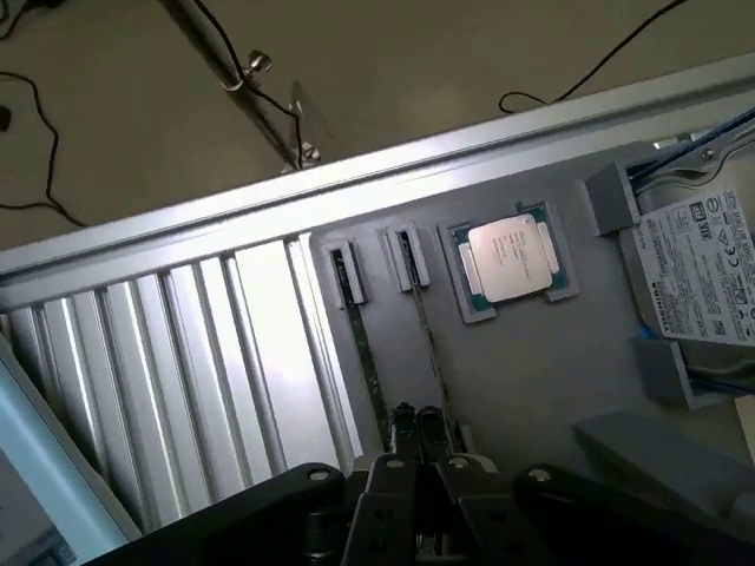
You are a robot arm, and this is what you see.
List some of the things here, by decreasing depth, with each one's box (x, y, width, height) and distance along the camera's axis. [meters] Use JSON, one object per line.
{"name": "metal stand", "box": [160, 0, 137, 169], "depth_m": 0.555}
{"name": "ribbed silver metal panel", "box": [11, 241, 348, 290], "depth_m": 0.270}
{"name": "gray plastic bracket", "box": [436, 222, 61, 102], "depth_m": 0.252}
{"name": "gray plastic bracket", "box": [516, 202, 63, 101], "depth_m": 0.251}
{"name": "gray plastic bracket", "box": [382, 223, 49, 69], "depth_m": 0.242}
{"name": "gray plastic bracket", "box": [324, 241, 43, 68], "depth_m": 0.241}
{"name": "gray plastic bracket", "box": [580, 162, 61, 74], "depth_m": 0.238}
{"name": "gray plastic bracket", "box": [632, 338, 104, 72], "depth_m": 0.230}
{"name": "black cable", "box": [690, 375, 65, 20], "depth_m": 0.214}
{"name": "hard drive with white label", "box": [619, 130, 136, 249], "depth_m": 0.198}
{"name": "gray plastic block", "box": [573, 410, 182, 121], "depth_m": 0.155}

